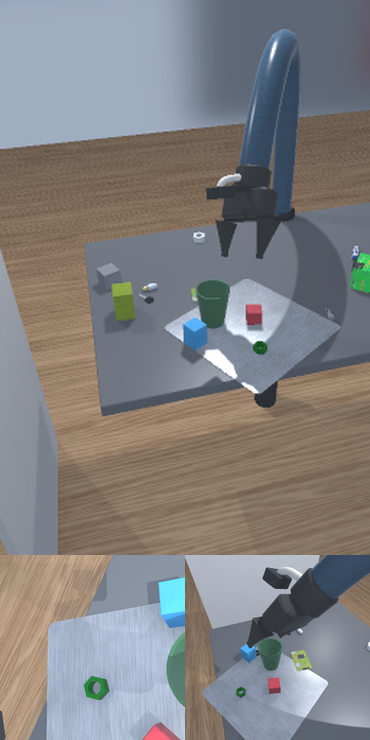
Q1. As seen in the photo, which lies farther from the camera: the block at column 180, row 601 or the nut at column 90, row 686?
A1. The nut

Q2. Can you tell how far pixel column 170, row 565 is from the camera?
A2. ~309 millimeters

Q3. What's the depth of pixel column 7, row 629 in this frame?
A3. ~1613 millimeters

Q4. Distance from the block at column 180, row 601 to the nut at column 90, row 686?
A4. ~147 millimeters

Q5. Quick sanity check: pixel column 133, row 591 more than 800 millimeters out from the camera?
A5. No

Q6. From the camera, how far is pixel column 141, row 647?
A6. ~304 millimeters

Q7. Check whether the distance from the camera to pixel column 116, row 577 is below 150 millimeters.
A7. No

